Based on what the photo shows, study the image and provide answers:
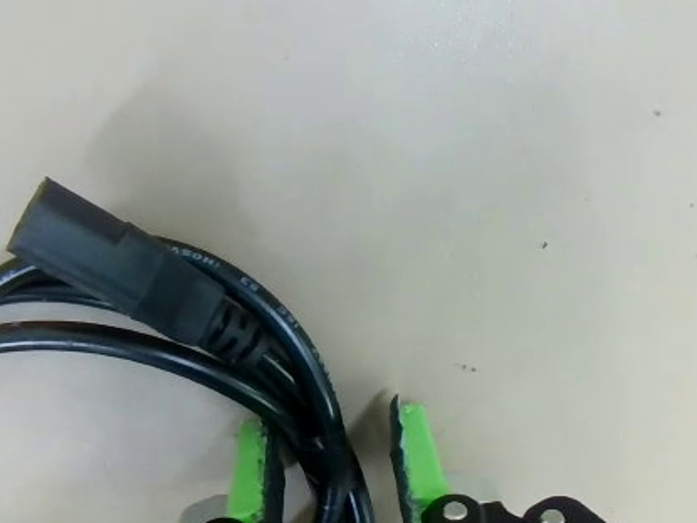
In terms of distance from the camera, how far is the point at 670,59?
5.37 inches

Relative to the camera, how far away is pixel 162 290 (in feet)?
0.38

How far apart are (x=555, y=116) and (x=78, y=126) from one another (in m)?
0.11

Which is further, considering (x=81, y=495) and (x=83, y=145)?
(x=81, y=495)

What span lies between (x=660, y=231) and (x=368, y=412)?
0.09 meters

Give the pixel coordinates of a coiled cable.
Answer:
(79,362)

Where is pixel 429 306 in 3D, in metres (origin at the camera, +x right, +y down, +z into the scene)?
(0.020, 0.011, 0.150)

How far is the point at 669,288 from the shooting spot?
15.3 cm

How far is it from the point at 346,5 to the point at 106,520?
0.512 feet

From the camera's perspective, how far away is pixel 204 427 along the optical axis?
155mm

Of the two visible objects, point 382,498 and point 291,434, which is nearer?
point 291,434

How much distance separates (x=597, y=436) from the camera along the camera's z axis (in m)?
0.16

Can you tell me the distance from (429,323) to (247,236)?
0.05 metres

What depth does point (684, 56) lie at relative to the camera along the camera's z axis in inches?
5.37

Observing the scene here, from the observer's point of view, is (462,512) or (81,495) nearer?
(462,512)

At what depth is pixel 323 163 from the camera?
0.14 metres

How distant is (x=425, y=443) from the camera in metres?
0.13

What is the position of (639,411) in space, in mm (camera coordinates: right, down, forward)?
(86, 43, 162)
